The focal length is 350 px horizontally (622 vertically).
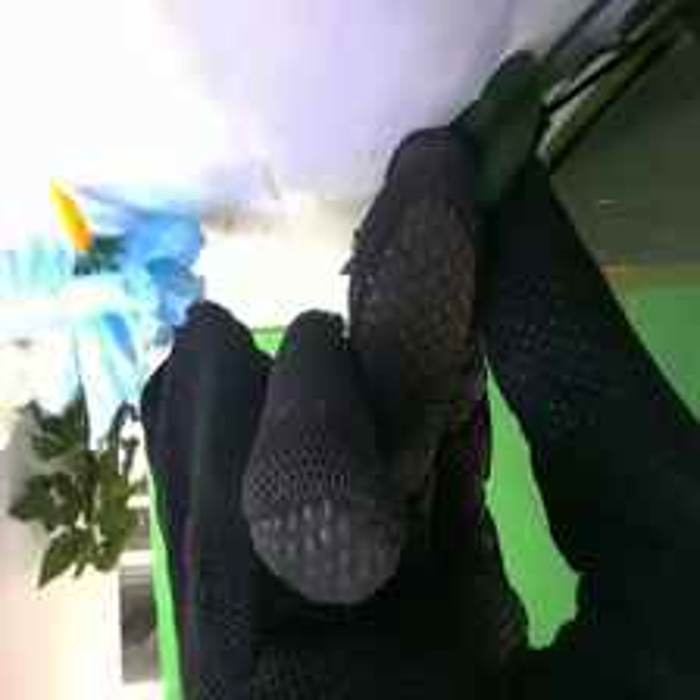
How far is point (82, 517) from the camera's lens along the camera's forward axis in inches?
101.71

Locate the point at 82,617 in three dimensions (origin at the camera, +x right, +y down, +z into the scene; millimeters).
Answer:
(-2199, 1232, 2841)

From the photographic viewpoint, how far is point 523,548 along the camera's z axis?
3.886 ft

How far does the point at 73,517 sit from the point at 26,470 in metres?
0.334

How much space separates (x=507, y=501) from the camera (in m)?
1.196

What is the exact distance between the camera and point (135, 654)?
340.1 cm

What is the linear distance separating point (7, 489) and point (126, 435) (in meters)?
0.678

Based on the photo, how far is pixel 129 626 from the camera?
11.190ft

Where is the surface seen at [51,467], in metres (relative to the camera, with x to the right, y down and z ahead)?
(-2.166, 0.483, 2.509)

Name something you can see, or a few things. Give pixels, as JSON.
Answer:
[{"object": "leaf", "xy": [507, 123]}, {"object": "blue flower", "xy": [145, 282]}]

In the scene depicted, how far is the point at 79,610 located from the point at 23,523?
66.7cm

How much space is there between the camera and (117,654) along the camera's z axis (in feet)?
10.529

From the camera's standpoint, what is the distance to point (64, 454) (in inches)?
98.60

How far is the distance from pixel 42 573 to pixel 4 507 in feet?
1.101

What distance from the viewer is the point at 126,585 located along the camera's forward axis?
11.228 ft
